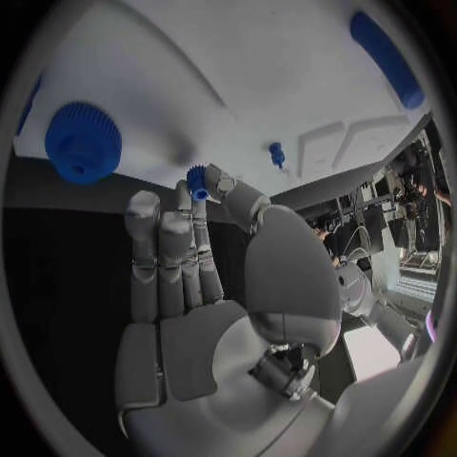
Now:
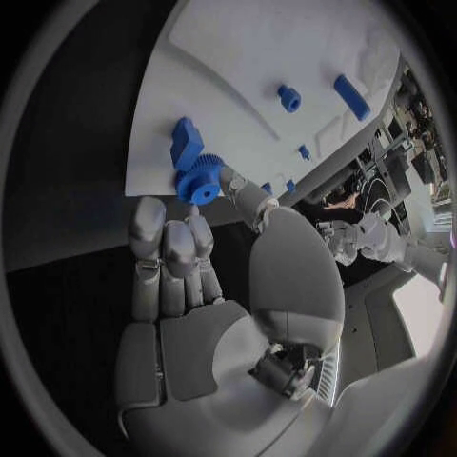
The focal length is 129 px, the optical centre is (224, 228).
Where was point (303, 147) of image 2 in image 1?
[277, 145]
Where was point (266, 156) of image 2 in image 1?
[205, 134]
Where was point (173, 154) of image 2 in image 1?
moved
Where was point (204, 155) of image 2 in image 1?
[78, 106]
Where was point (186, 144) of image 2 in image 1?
moved
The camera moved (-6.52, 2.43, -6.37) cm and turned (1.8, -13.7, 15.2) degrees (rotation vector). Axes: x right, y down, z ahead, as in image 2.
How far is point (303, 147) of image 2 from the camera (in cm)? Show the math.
Match in image 1: (277, 145)
Lens distortion: too large to triangulate
Depth by eye ≈ 16.7 cm
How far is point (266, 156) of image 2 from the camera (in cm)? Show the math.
Match in image 1: (205, 134)
Lens distortion: too large to triangulate
Depth by eye ≈ 16.2 cm
